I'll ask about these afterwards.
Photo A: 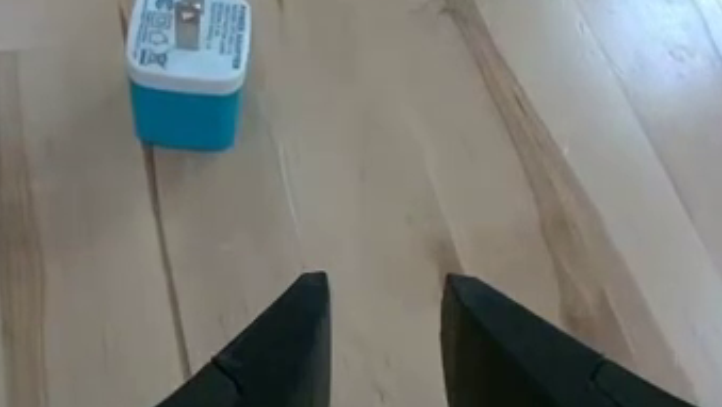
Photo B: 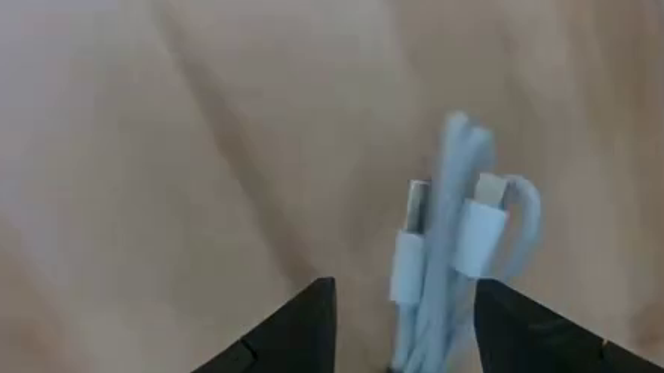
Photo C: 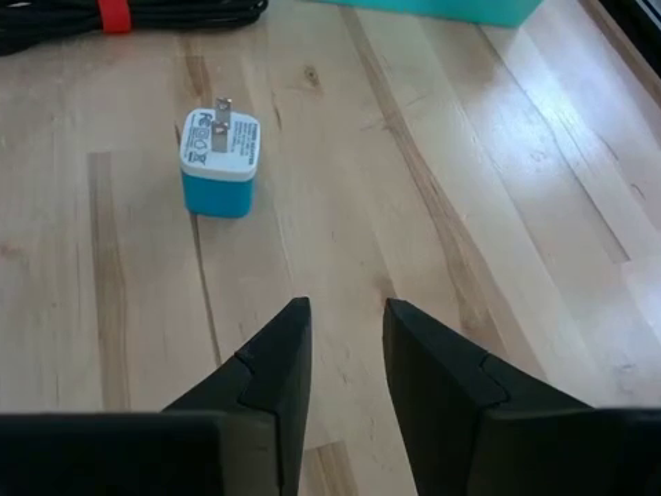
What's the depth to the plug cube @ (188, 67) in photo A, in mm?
Around 183 mm.

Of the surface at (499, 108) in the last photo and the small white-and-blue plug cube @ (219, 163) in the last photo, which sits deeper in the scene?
The surface at (499, 108) in the last photo.

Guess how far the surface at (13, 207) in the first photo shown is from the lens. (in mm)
Around 194 mm.

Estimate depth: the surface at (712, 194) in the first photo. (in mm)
Around 251 mm.

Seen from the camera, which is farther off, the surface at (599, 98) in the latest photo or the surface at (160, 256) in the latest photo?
The surface at (599, 98) in the latest photo.

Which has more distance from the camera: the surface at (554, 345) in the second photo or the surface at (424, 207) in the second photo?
The surface at (424, 207) in the second photo.

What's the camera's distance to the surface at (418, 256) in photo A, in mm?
Around 215 mm.

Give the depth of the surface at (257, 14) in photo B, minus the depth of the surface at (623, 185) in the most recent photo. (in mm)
-187 mm.

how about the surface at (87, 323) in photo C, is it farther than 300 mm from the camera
No.

